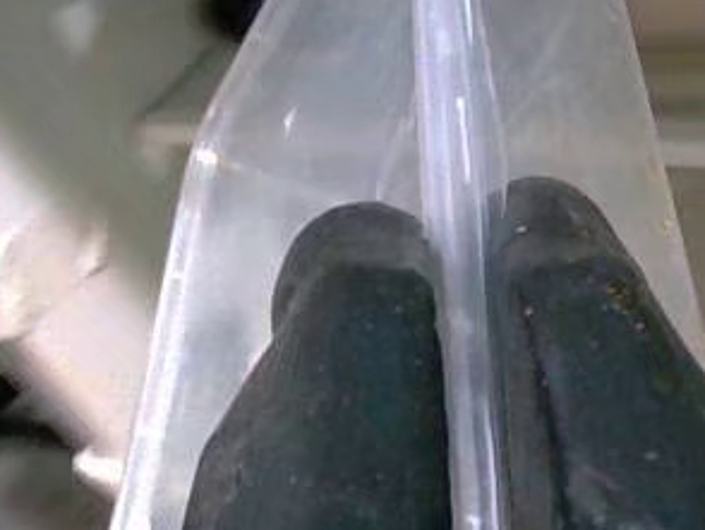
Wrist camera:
Operator: I'm trying to figure out if the point at x=181, y=411 or the point at x=401, y=416 is closer to the camera. Which? Reply in plain English.
Robot: Of the point at x=181, y=411 and the point at x=401, y=416, the camera is closer to the point at x=401, y=416.
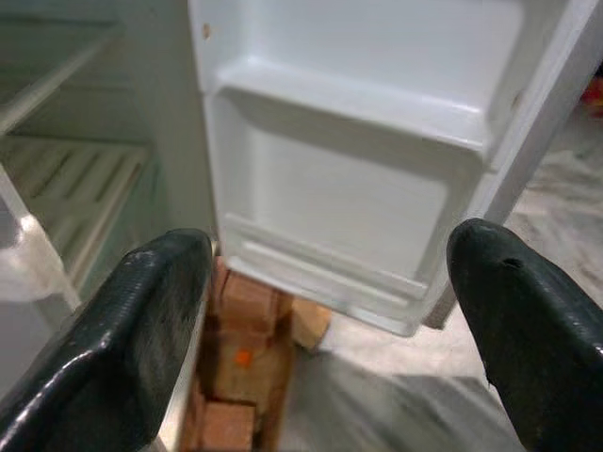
Operator: I'm trying to figure out if the point at x=346, y=363 or the point at x=577, y=254 is closer to the camera. Which? Reply in plain English.
Robot: Of the point at x=346, y=363 and the point at x=577, y=254, the camera is closer to the point at x=346, y=363.
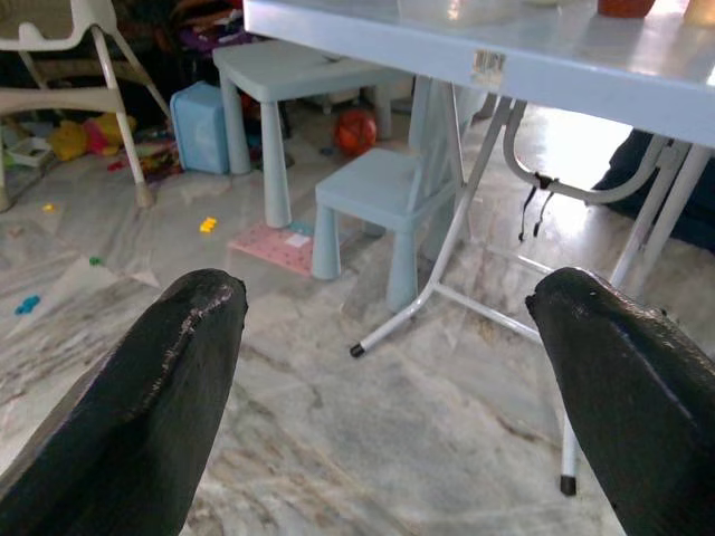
Operator: I'm trying to figure out if the point at x=234, y=428 or the point at x=286, y=255 is closer to the camera. Which? Reply in plain English.
Robot: Of the point at x=234, y=428 and the point at x=286, y=255, the camera is closer to the point at x=234, y=428.
